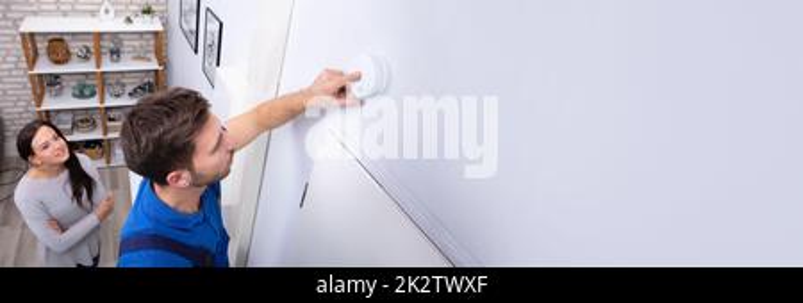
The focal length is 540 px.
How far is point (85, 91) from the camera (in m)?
4.777
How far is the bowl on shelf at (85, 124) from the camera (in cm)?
493.4
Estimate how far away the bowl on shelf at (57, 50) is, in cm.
450.0
